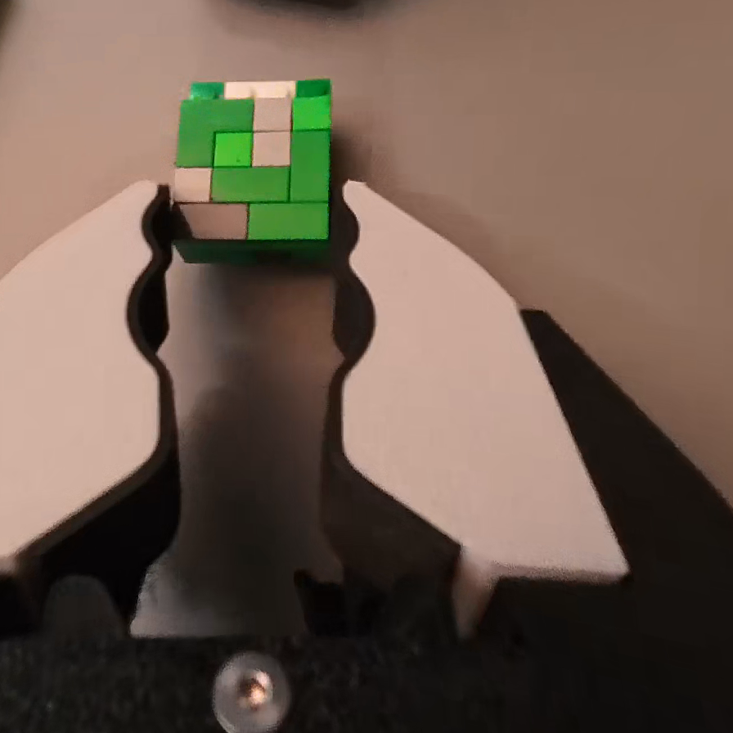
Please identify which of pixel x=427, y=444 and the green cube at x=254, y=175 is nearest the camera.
Pixel x=427, y=444 is nearer the lens.
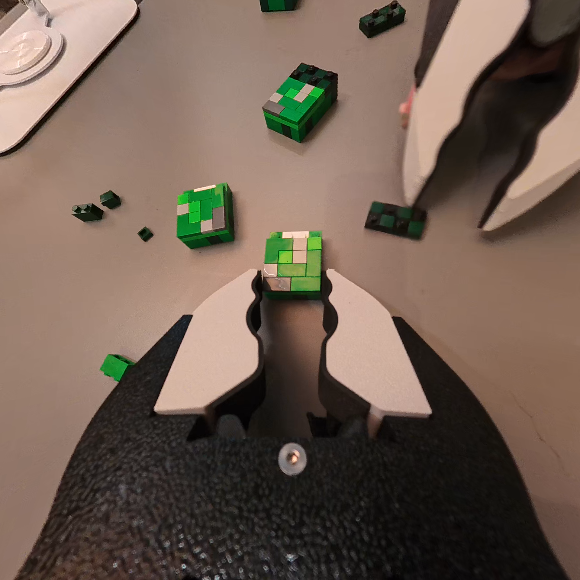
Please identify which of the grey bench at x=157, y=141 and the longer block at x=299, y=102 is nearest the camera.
The longer block is nearer the lens.
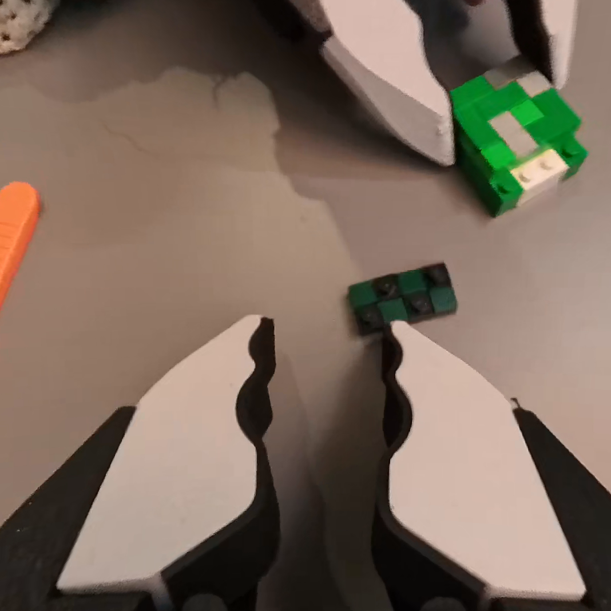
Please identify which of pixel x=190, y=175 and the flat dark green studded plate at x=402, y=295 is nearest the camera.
The flat dark green studded plate at x=402, y=295 is nearer the lens.
